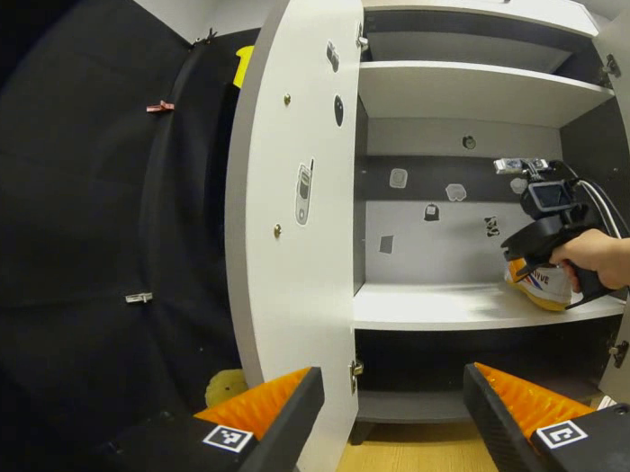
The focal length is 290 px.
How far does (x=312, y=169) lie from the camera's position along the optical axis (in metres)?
0.25

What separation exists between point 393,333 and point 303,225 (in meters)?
0.52

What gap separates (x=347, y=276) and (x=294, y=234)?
6.81 inches

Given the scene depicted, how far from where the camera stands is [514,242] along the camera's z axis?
306 millimetres

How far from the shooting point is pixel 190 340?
0.88 meters

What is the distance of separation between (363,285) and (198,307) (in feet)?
1.96

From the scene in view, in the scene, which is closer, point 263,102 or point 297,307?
point 263,102

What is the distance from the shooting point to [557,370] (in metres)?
0.35

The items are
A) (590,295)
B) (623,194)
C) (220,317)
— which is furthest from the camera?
(220,317)

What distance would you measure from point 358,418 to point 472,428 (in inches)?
10.38

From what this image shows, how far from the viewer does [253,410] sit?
105 mm

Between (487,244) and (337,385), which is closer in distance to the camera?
(337,385)

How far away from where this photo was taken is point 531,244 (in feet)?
0.90

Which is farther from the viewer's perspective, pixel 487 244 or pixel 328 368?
pixel 487 244

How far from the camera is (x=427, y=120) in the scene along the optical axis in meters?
0.60

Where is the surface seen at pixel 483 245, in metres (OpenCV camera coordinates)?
(0.384, 0.027, 0.579)

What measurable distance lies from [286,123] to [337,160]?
132 mm

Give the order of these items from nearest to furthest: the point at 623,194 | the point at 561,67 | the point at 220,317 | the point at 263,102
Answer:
1. the point at 263,102
2. the point at 623,194
3. the point at 561,67
4. the point at 220,317

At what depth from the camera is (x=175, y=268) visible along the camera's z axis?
0.89 m

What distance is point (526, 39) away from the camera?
1.131 feet

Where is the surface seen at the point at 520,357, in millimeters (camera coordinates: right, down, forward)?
(426, 312, 455)

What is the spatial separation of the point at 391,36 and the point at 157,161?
2.766 ft

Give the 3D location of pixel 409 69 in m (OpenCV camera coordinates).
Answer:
(0.138, -0.320, 0.390)
